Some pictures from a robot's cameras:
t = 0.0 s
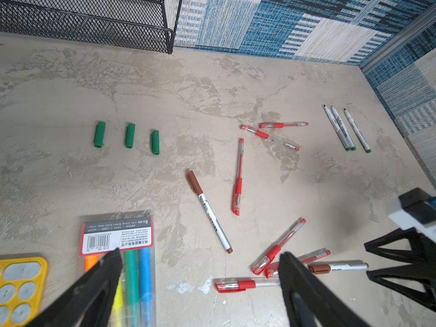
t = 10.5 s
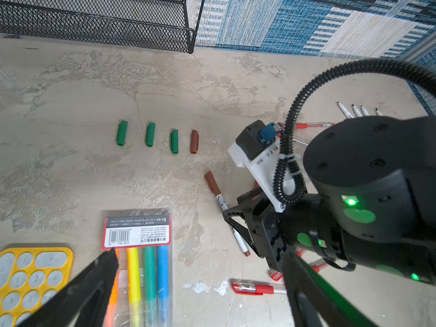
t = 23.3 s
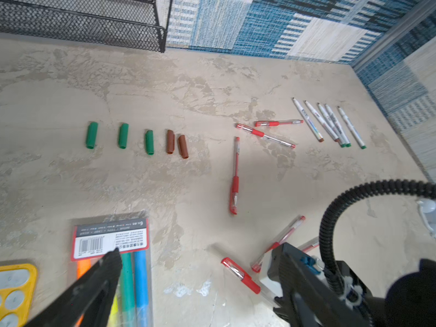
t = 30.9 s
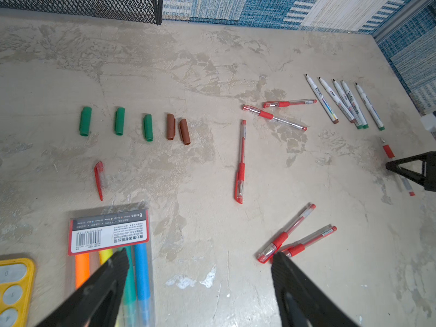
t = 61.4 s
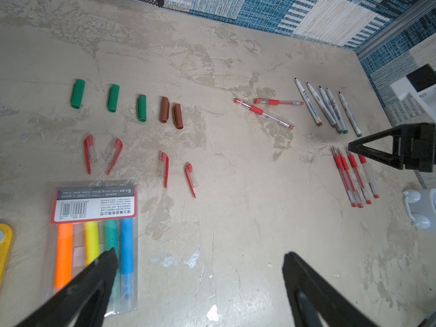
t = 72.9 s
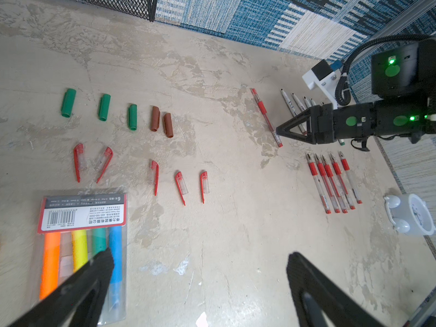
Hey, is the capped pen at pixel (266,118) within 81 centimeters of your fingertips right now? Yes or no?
Yes

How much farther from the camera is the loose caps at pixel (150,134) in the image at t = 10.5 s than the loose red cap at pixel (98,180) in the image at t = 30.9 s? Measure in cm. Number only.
7.0

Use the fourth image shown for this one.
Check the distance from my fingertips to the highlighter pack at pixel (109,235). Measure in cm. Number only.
17.7

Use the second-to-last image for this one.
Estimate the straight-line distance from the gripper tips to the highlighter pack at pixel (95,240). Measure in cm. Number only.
17.7

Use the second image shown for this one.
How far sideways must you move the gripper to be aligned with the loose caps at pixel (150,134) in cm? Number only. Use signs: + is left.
9.1

